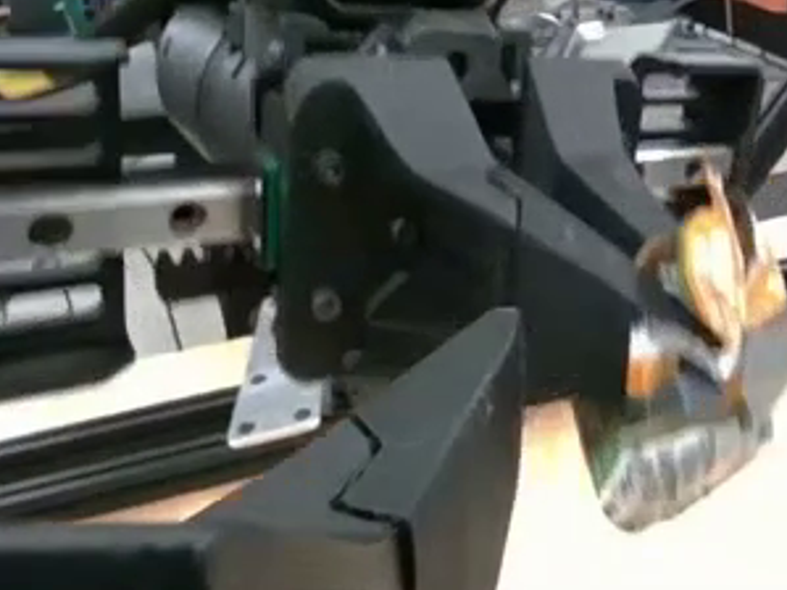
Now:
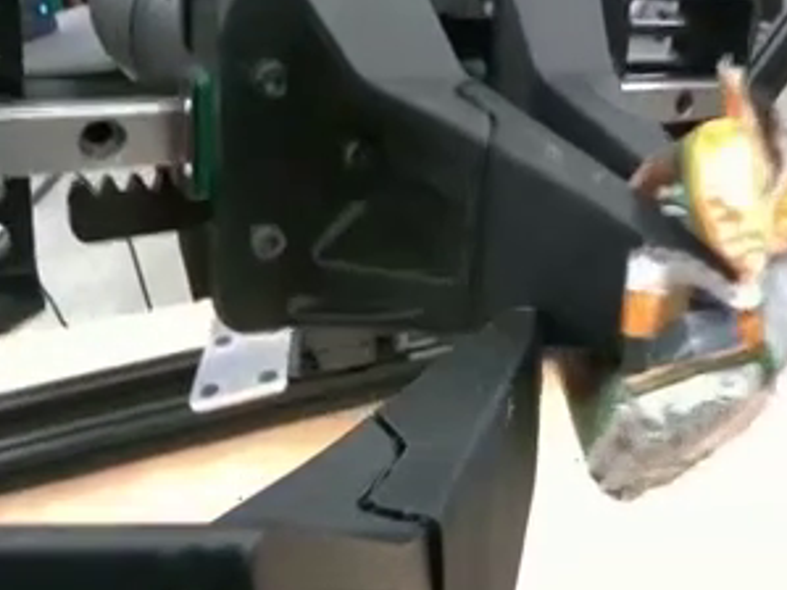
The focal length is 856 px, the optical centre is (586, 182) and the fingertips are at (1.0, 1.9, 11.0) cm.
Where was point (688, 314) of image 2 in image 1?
[680, 376]
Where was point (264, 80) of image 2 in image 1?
[324, 168]
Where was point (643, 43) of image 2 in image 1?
[656, 112]
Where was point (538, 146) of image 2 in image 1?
[557, 227]
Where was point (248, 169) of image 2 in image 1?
[307, 243]
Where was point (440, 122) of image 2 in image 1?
[474, 208]
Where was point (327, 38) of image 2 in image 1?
[379, 134]
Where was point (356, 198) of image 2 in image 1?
[399, 269]
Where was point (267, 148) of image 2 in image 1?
[323, 224]
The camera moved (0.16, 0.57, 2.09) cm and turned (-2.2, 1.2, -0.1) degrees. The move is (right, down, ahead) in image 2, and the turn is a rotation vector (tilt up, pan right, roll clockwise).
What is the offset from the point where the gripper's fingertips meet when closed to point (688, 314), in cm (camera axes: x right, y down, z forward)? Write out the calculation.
Match in image 1: (680, 376)
Lens distortion: too large to triangulate
Depth ≈ 10.0 cm
Right of the camera = (x - centre x) · depth / focal length = (688 - 586) · 10.0 / 856 = 1.2 cm
Down from the camera = (y - centre y) · depth / focal length = (314 - 182) · 10.0 / 856 = 1.5 cm
Offset = (right, down, depth) - fingertips = (1.2, 1.5, 10.0) - (1.0, 1.9, 11.0) = (0.2, -0.4, -1.0) cm
Between the fingers? yes
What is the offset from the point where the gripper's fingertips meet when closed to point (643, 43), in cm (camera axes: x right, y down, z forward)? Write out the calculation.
Match in image 1: (656, 112)
Lens distortion: small
With the camera's turn undone = (656, 112) rotated by (2.2, -1.2, 0.1) degrees = (638, 79)
Disparity in y = 79 - 43 = 36 px
Pixels from centre = 79 - 182 = -103 px
Depth = (focal length · move down - pixels from centre · move ahead) / disparity = (856 · 0.57 - (-103) · 2.09) / 36 = (487.92 - (-215.27)) / 36 = 703.19 / 36 = 19.5 cm
Right of the camera = (x - centre x) · depth / focal length = (643 - 586) · 19.5 / 856 = 1.3 cm
Down from the camera = (y - centre y) · depth / focal length = (43 - 182) · 19.5 / 856 = -3.2 cm
Offset = (right, down, depth) - fingertips = (1.3, -3.2, 19.5) - (1.0, 1.9, 11.0) = (0.3, -5.1, 8.5) cm
Between the fingers? no
